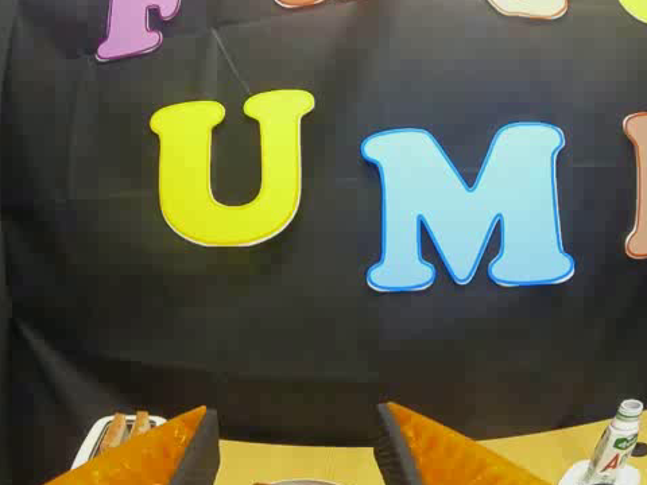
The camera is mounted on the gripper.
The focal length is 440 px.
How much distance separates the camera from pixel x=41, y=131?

Around 82.1 cm

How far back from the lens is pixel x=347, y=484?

Around 65.5 cm

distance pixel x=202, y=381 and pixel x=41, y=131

Around 72.3 cm

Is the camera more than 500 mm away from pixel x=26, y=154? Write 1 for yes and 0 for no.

1

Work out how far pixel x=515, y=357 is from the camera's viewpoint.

Around 75.0 cm

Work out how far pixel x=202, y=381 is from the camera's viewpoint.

Around 80.8 cm

